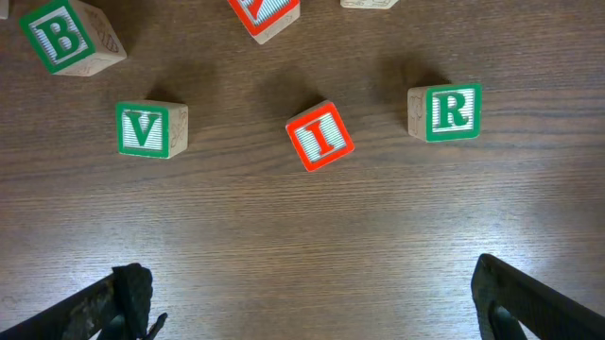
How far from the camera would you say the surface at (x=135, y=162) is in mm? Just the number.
208
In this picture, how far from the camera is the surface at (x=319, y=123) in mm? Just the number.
170
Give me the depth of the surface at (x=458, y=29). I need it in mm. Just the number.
185
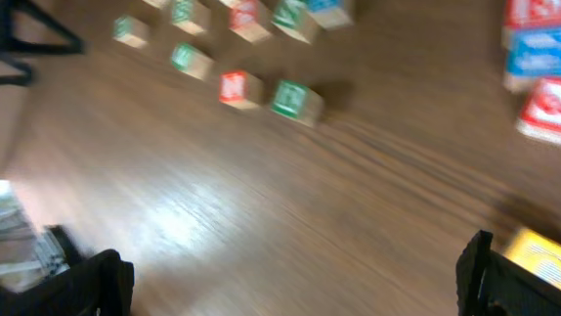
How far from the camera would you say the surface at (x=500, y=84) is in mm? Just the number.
225
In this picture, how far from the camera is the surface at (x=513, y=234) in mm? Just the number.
210
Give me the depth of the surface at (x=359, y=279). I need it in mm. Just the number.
263
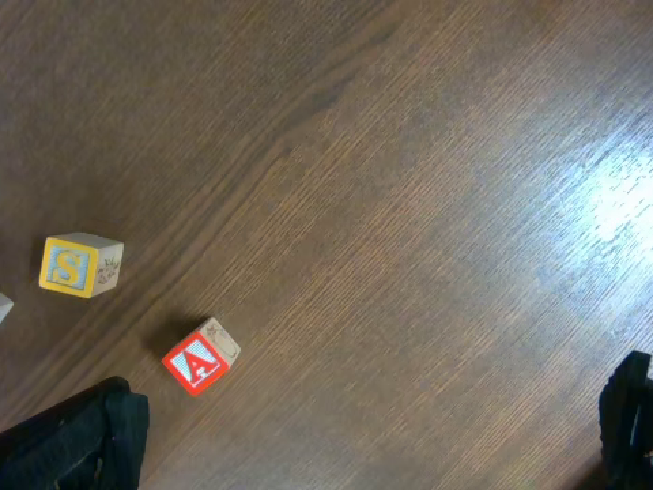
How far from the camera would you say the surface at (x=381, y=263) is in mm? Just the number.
287
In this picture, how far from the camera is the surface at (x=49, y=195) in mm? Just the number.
289
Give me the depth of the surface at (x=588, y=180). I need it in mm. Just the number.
276
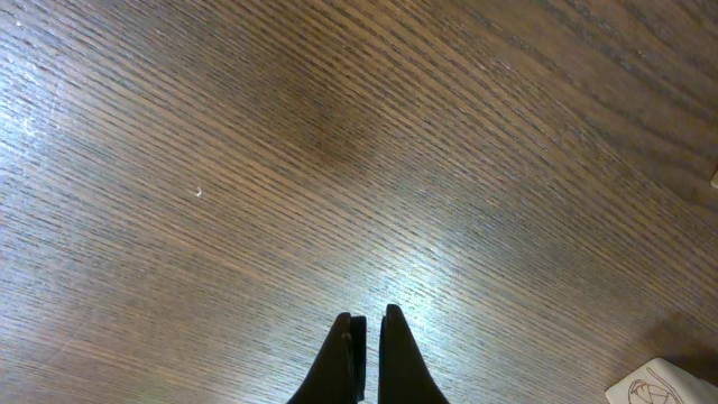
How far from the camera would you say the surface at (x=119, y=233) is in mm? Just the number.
117
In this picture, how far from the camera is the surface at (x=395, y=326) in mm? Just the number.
81
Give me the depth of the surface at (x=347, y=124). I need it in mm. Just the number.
104
